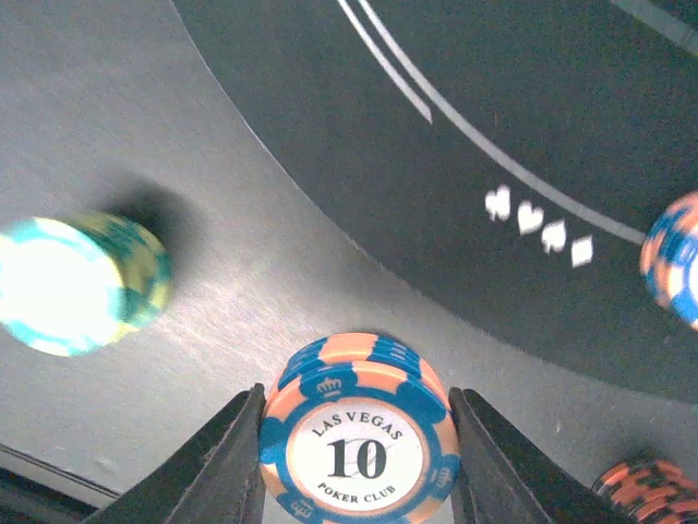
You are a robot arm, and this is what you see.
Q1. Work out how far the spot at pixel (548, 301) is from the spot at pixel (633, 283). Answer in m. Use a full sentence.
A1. The spot at pixel (548, 301) and the spot at pixel (633, 283) are 0.029m apart.

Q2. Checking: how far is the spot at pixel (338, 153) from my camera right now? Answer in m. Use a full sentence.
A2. Seen from the camera, the spot at pixel (338, 153) lies at a depth of 0.138m.

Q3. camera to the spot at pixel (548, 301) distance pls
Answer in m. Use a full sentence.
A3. The range from the camera to the spot at pixel (548, 301) is 0.144m.

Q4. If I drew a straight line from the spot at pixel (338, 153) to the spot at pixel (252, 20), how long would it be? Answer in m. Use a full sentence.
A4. From the spot at pixel (338, 153) to the spot at pixel (252, 20) it is 0.048m.

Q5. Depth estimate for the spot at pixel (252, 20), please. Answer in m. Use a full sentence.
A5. The spot at pixel (252, 20) lies at roughly 0.131m from the camera.

